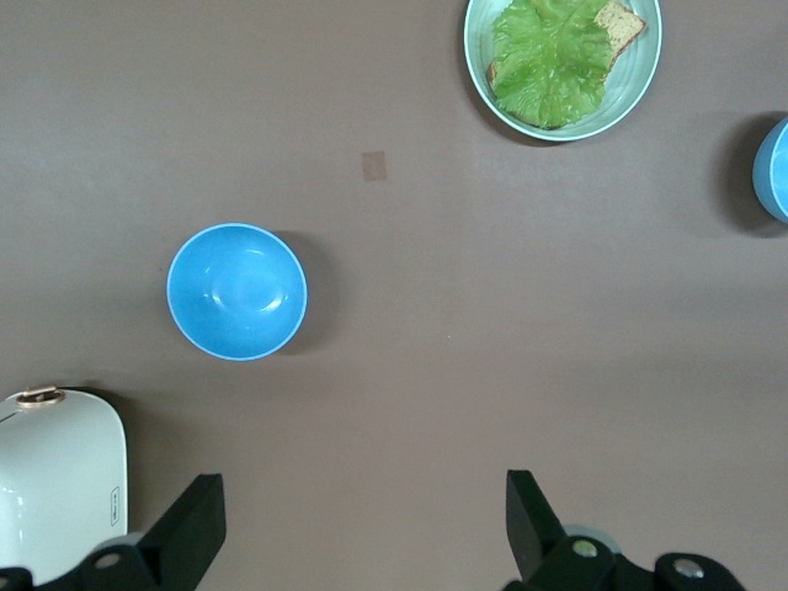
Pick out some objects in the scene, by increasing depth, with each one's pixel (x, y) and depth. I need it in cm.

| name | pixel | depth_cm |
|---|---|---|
| white toaster | [63, 456] | 42.9 |
| green lettuce leaf | [553, 60] | 46.3 |
| bread slice | [623, 26] | 47.0 |
| light green plate | [632, 74] | 49.1 |
| blue bowl | [235, 291] | 50.8 |

